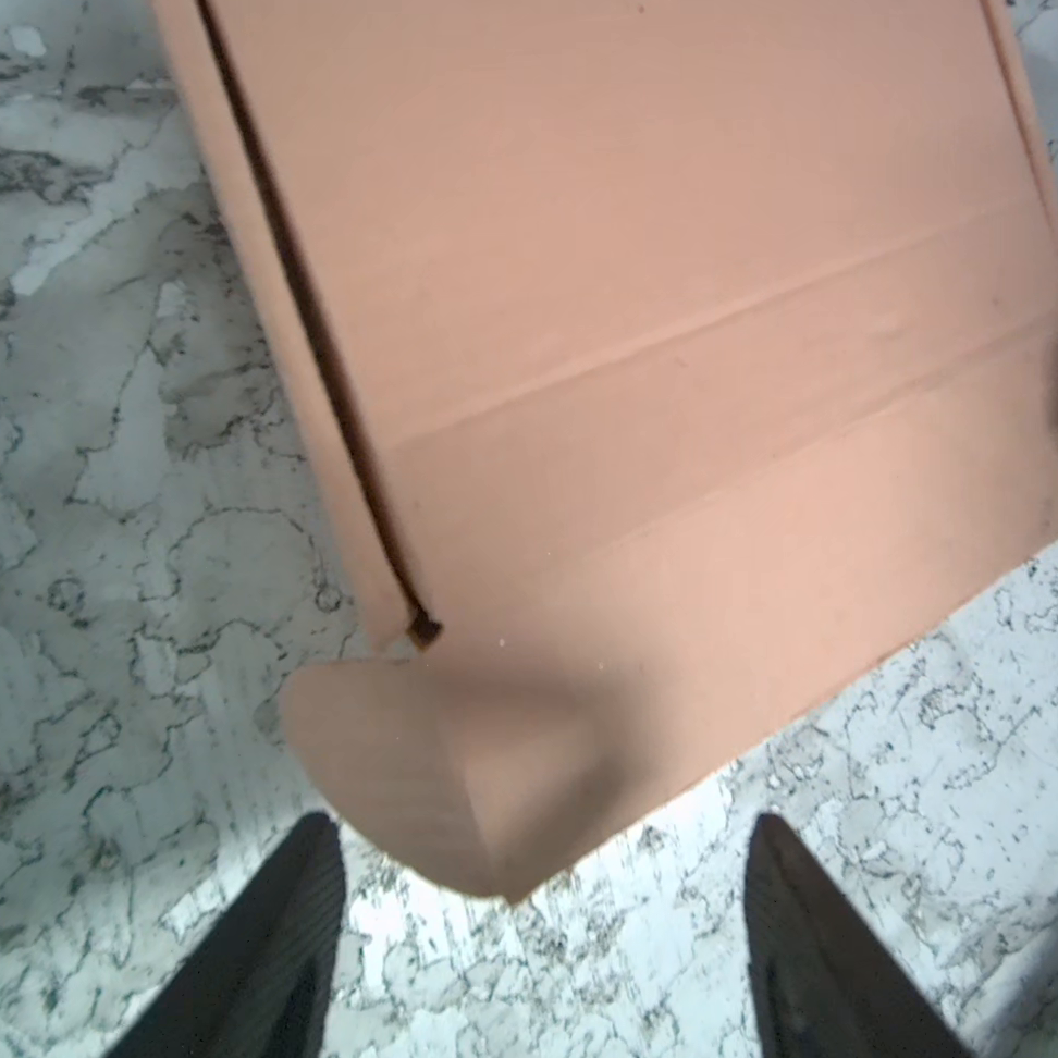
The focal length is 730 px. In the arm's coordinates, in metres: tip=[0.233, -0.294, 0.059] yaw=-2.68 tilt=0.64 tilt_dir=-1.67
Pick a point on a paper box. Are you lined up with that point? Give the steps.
Paper box: at (591, 165)
Going straight down, the gripper lands at: (530, 848)
Offset right in the image ≈ 0.010 m
Offset up in the image ≈ 0.087 m
Image right, in the arm's axes = (cos(yaw), sin(yaw)) = (cos(-2.68), sin(-2.68)) = (-0.895, -0.445)
Image up, in the arm's axes = (-sin(yaw), cos(yaw)) = (0.445, -0.895)
Move = offset right × image right + offset up × image up = 0.010 × (-0.895, -0.445) + 0.087 × (0.445, -0.895) = (0.030, -0.082) m
Goal = tip + move = (0.233, -0.294) + (0.030, -0.082) = (0.263, -0.376) m
Length of the move = √(0.030² + (-0.082)²) = 0.087 m
Lined up (within 0.02 m)? 0.087 ≥ 0.02, so no
